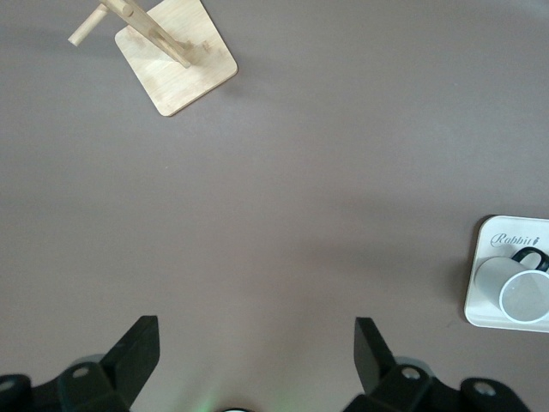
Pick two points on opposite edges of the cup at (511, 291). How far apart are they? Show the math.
Actual size: about 11.1 cm
Endpoints: (511, 257), (511, 320)
Size in the image = 320 - 257 = 63 px
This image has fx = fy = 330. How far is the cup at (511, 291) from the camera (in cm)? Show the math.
Depth = focal length * actual size / size in the image = 330 * 11.1 / 63 = 58.1 cm
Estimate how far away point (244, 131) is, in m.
0.601
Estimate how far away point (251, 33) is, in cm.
57.0
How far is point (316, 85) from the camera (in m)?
0.583
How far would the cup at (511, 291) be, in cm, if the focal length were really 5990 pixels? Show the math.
Depth = focal length * actual size / size in the image = 5990 * 11.1 / 63 = 1055.4 cm
